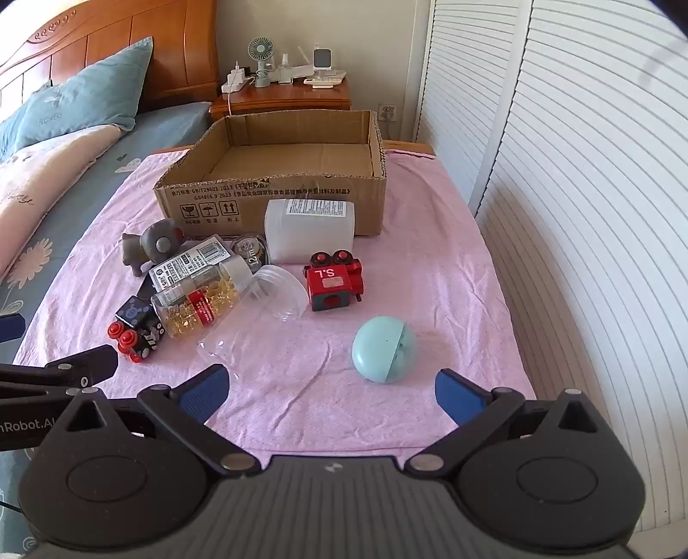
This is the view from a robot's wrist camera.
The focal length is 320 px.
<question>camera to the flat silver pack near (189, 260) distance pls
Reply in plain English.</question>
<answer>In camera coordinates, the flat silver pack near (189, 260) has a depth of 30.9 cm.</answer>
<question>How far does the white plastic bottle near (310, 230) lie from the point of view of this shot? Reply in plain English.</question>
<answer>The white plastic bottle near (310, 230) sits 29.4 cm from the camera.</answer>
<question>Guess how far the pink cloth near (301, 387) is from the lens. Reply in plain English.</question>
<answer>The image puts the pink cloth near (301, 387) at a depth of 24.6 cm.</answer>
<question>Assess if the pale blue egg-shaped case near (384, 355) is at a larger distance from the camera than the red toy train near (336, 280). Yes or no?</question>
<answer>no</answer>
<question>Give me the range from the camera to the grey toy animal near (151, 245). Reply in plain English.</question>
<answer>The distance between the lens and the grey toy animal near (151, 245) is 30.0 cm.</answer>
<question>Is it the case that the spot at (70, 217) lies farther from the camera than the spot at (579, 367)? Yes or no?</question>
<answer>yes</answer>
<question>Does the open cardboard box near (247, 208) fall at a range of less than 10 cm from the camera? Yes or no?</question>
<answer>no</answer>
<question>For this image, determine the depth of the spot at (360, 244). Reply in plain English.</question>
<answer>The estimated depth of the spot at (360, 244) from the camera is 35.2 cm.</answer>
